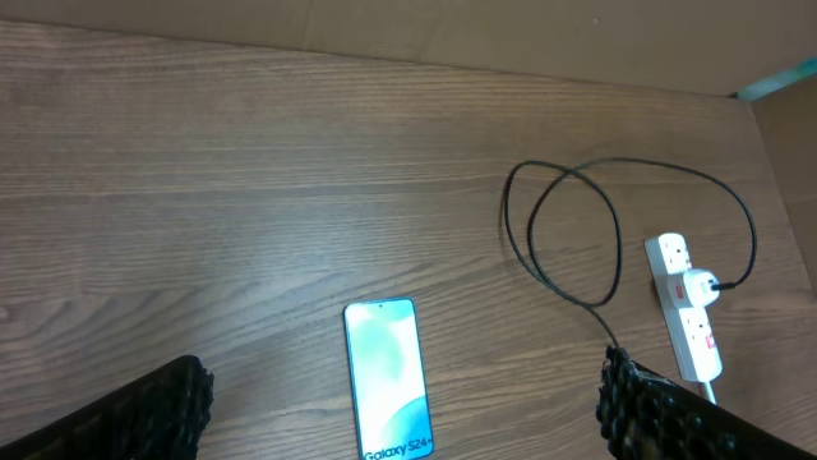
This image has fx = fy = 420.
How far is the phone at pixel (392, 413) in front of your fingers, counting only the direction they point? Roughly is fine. 22 cm.
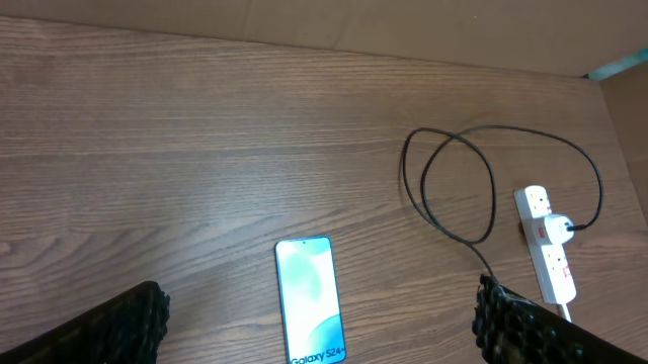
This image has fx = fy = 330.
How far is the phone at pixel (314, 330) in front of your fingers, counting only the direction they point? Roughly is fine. 22 cm.
